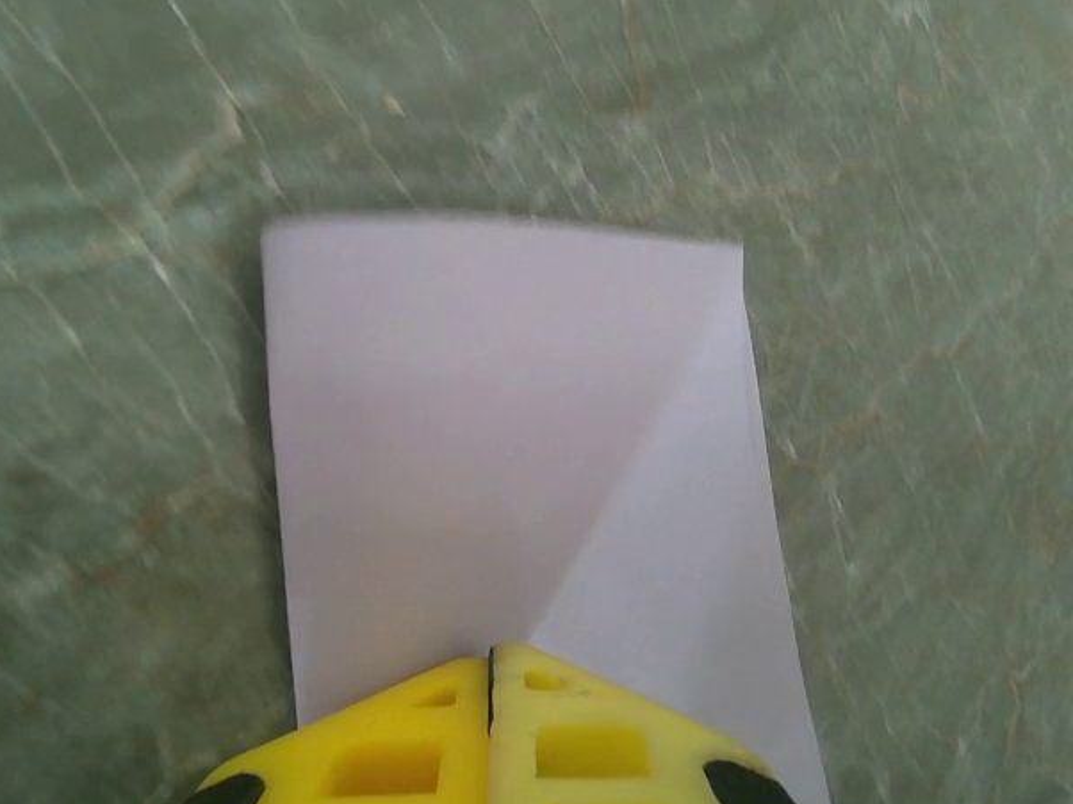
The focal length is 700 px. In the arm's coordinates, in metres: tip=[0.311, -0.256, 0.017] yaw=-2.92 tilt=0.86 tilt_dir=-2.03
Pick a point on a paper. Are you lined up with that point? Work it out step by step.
Paper: pixel (521, 432)
Spot straight below the gripper: (481, 680)
Offset right in the image ≈ 0.007 m
Offset up in the image ≈ 0.035 m
Image right, in the arm's axes = (cos(yaw), sin(yaw)) = (cos(-2.92), sin(-2.92)) = (-0.976, -0.220)
Image up, in the arm's axes = (-sin(yaw), cos(yaw)) = (0.220, -0.976)
Move = offset right × image right + offset up × image up = 0.007 × (-0.976, -0.220) + 0.035 × (0.220, -0.976) = (0.001, -0.036) m
New position = tip + move = (0.311, -0.256) + (0.001, -0.036) = (0.312, -0.292) m
Distance to move = √(0.001² + (-0.036)²) = 0.036 m
Lined up (within 0.02 m)? 0.036 ≥ 0.02, so no
